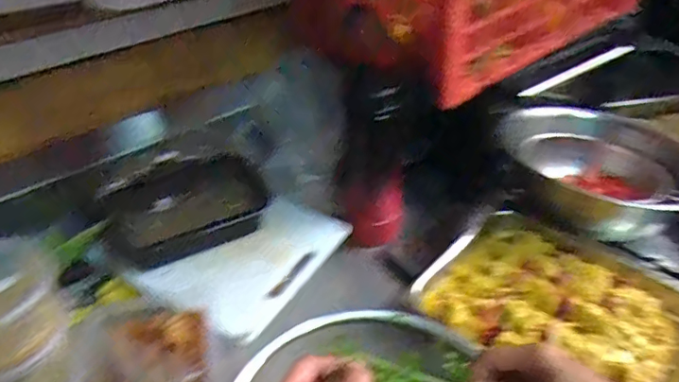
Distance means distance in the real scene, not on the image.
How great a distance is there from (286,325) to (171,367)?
220 millimetres

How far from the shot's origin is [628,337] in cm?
54.9

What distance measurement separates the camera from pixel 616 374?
0.51 meters

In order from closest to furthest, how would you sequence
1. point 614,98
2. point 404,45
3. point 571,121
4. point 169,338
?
point 169,338
point 404,45
point 571,121
point 614,98

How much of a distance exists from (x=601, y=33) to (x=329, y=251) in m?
0.57

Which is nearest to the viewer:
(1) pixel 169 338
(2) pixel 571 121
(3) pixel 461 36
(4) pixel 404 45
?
(1) pixel 169 338

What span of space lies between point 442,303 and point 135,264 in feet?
1.20

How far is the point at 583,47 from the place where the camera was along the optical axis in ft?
2.83

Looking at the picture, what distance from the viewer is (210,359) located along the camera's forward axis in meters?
0.52

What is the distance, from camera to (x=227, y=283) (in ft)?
1.99

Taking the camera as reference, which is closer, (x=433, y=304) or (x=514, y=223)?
(x=433, y=304)

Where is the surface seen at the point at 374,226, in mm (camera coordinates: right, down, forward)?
(47, 48, 715)

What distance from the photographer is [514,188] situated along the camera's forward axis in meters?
0.74

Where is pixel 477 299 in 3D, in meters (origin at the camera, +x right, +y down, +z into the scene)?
(0.160, 0.126, 0.609)

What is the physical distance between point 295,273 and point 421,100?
0.936ft

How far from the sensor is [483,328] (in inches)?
22.28

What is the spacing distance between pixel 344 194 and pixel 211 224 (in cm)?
18.1

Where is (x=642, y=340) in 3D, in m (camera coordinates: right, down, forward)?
(0.316, 0.156, 0.546)

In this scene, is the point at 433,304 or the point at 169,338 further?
the point at 433,304

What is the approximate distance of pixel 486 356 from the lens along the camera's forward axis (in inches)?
14.93

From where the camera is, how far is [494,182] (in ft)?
2.47

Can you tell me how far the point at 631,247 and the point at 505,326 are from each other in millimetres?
257

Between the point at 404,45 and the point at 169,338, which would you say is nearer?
the point at 169,338
